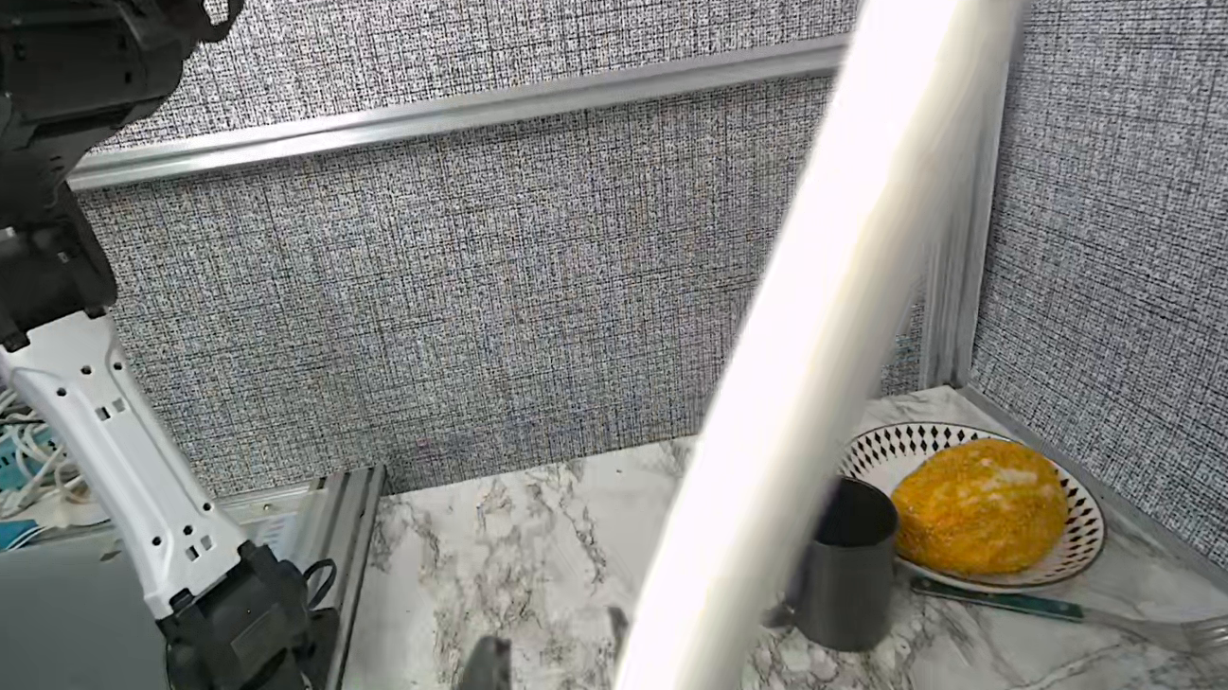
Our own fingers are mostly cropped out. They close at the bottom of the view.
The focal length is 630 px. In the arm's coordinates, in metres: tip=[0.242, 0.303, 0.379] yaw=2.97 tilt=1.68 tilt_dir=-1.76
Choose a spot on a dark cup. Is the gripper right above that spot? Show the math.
Dark cup: pixel (849, 566)
Going straight down, the gripper lands: below the image
Offset right in the image: about 0.179 m
Offset up in the image: about 0.303 m
Image right, in the arm's axes = (cos(yaw), sin(yaw)) = (cos(2.97), sin(2.97)) = (-0.985, 0.171)
Image up, in the arm's axes = (-sin(yaw), cos(yaw)) = (-0.171, -0.985)
Move = offset right * image right + offset up * image up = 0.179 * (-0.985, 0.171) + 0.303 * (-0.171, -0.985) = (-0.228, -0.268) m
New position = tip + move = (0.242, 0.303) + (-0.228, -0.268) = (0.014, 0.035) m
Distance to move = sqrt((-0.228)^2 + (-0.268)^2) = 0.352 m
Lined up (within 0.02 m)? 0.352 >= 0.02, so no
